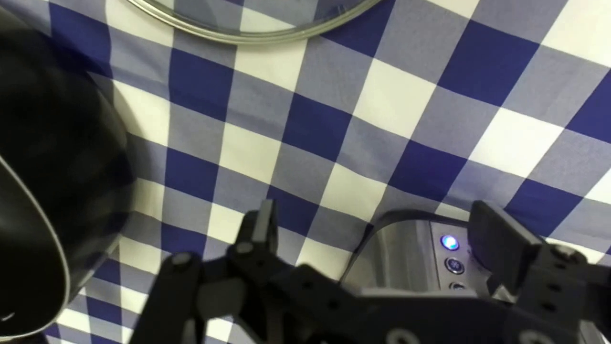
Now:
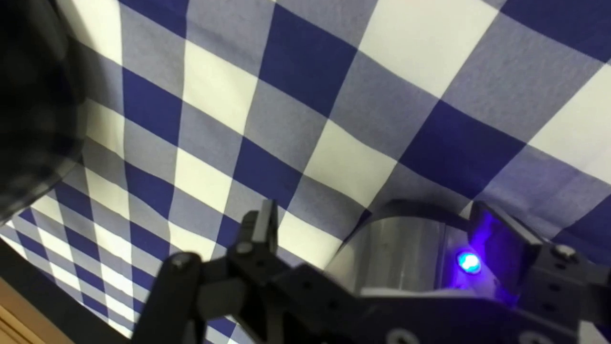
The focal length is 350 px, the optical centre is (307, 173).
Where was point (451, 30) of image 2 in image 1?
[410, 98]
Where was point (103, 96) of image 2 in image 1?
[147, 172]
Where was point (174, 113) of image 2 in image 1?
[211, 176]
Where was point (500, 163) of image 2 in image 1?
[454, 174]
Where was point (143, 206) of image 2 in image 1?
hidden
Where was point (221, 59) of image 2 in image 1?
[252, 133]
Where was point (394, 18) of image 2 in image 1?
[374, 94]
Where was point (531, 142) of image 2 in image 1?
[470, 158]
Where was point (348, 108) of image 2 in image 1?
[349, 153]
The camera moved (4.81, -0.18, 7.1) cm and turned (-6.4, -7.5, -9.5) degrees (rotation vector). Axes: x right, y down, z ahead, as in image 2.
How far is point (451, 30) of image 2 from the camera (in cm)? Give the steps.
Match in image 1: (410, 98)
Lens distortion: small
With the camera's turn undone = (410, 98) rotated by (6.4, 7.5, 9.5) degrees = (481, 75)
Shift in y = 75 - 30 = 45 px
Pixels from centre = 75 - 173 = -98 px
Depth = (focal length · move down - pixels from centre · move ahead) / shift = (350 · (-0.18) - (-98) · 7.1) / 45 = (-63 - (-695.8)) / 45 = 632.8 / 45 = 14.1 cm
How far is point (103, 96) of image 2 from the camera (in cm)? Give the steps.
Match in image 1: (147, 172)
Lens distortion: small
With the camera's turn undone = (147, 172) rotated by (6.4, 7.5, 9.5) degrees = (203, 112)
Shift in x = 203 - 103 = 100 px
Pixels from centre = 203 - 307 = -104 px
Depth = (focal length · move right - pixels from centre · move ahead) / shift = (350 · 4.81 - (-104) · 7.1) / 100 = (1683.5 - (-738.4)) / 100 = 2421.9 / 100 = 24.2 cm
